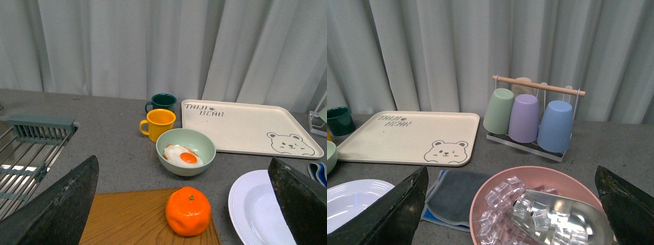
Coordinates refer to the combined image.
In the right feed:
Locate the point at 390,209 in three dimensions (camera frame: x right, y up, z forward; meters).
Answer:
(-0.034, -0.029, 0.069)

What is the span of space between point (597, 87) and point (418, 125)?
621mm

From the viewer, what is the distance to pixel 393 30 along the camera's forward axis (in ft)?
1.907

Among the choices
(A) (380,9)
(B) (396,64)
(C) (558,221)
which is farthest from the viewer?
(B) (396,64)

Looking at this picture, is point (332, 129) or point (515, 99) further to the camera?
point (332, 129)

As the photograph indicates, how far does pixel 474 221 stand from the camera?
0.295 metres

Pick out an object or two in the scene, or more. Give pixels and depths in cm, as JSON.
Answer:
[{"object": "ice bowl", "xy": [547, 171], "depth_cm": 36.5}]

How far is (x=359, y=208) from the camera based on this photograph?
40.5 cm

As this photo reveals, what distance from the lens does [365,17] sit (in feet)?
1.930

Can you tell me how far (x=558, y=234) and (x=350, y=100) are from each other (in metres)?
0.822

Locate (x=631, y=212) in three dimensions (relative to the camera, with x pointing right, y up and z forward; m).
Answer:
(0.054, -0.034, 0.078)

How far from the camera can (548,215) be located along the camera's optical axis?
30.6 centimetres

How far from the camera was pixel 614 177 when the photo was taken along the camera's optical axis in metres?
0.088

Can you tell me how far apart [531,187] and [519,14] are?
0.489 m

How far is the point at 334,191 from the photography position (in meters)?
0.411

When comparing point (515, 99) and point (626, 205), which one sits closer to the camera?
point (626, 205)

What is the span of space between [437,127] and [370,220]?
629 millimetres

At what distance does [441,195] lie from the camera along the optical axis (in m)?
0.423
